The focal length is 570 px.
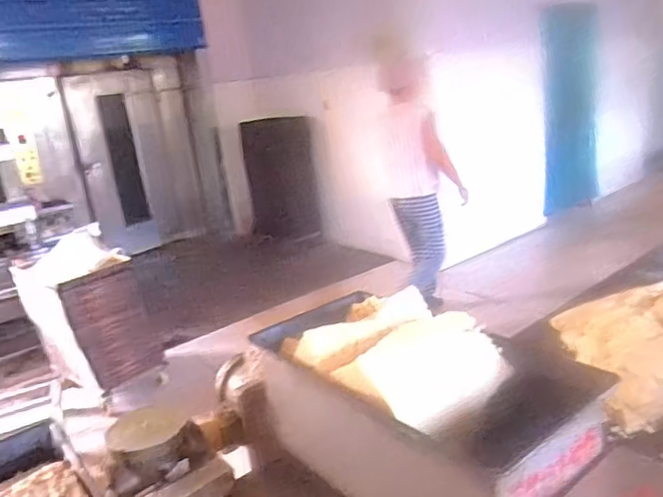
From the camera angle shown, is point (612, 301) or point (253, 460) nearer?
point (253, 460)

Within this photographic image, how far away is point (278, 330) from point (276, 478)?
231 mm

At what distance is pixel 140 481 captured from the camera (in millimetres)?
862

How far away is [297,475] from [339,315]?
26.5cm

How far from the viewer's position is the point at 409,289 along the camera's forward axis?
33.56 inches

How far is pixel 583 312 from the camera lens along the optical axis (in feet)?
5.378

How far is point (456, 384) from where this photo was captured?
2.415 feet

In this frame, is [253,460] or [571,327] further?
[571,327]

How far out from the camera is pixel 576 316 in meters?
1.673

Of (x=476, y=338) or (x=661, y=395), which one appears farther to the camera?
(x=661, y=395)

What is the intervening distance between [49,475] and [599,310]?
1450 mm

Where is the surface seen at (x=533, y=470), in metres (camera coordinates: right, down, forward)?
(0.211, 0.232, 0.590)

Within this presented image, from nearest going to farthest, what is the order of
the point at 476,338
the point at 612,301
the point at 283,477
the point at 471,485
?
1. the point at 471,485
2. the point at 476,338
3. the point at 283,477
4. the point at 612,301

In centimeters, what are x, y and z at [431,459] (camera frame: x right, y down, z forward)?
(10.8, 22.8, 61.0)

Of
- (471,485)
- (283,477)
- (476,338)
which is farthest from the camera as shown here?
(283,477)

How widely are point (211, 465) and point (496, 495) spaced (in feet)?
1.609

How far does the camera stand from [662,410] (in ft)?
4.381

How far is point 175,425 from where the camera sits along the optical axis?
90.3cm

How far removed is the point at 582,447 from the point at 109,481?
0.674 m

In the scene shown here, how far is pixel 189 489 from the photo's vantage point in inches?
33.15

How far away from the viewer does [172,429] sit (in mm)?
895

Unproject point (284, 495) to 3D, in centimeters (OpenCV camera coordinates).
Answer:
(-7.4, 38.5, 88.1)

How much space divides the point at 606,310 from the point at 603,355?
12.9 cm
